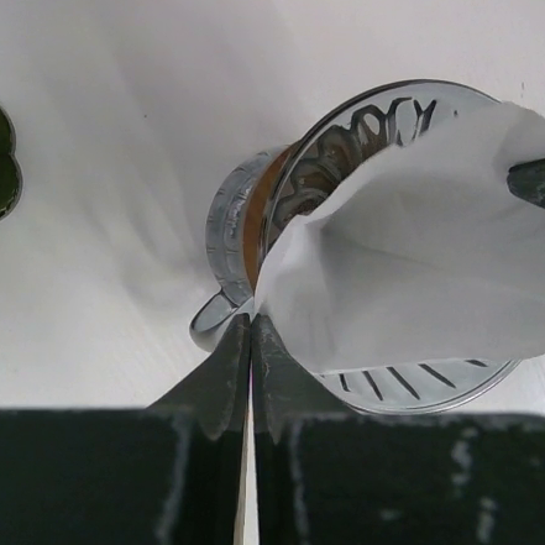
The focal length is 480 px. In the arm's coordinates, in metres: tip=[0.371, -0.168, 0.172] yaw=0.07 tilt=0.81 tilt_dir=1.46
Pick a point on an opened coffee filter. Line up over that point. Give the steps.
Opened coffee filter: at (439, 251)
Spot straight below the gripper: (209, 274)
Error right in the picture ≈ 0.067 m
Error up in the picture ≈ 0.021 m
Picture right, in the arm's axes = (cos(yaw), sin(yaw)) = (cos(0.07), sin(0.07)) = (0.998, 0.070)
Picture up, in the arm's axes = (-sin(yaw), cos(yaw)) = (-0.070, 0.998)
Move = error right · picture right + error up · picture up = 0.067 · (0.998, 0.070) + 0.021 · (-0.070, 0.998) = (0.065, 0.026) m
Goal = tip + move = (0.371, -0.168) + (0.065, 0.026) = (0.436, -0.142) m
Distance to move = √(0.065² + 0.026²) = 0.070 m
Lined up before moving (within 0.02 m)? 0.070 ≥ 0.02, so no
